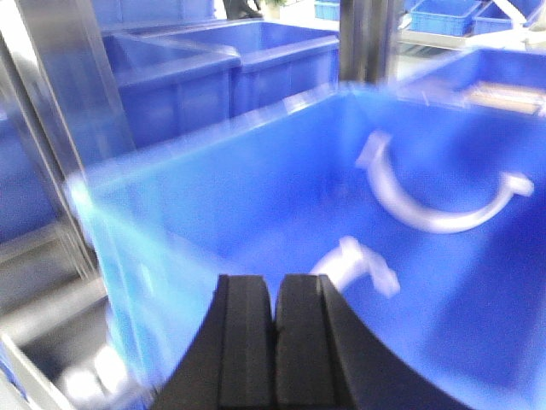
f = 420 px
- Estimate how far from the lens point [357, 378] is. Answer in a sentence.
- It's about 7.3 cm away.
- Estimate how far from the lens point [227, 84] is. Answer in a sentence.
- It's about 71.4 cm away.
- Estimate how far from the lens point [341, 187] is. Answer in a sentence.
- It's about 62.9 cm away.
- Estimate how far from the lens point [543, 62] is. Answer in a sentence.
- It's about 82.9 cm away.
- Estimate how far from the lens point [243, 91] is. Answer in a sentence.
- It's about 74.8 cm away.
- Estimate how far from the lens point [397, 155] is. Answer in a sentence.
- It's about 56.9 cm away.
